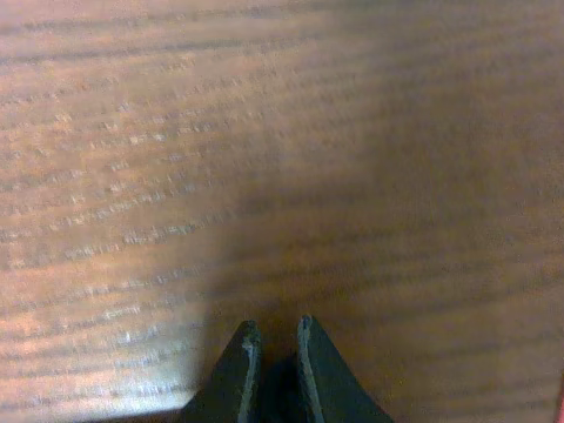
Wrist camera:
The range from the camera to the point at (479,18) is 10.9 cm.
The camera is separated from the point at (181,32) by 11.2 cm.
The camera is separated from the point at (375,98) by 10.7 cm.
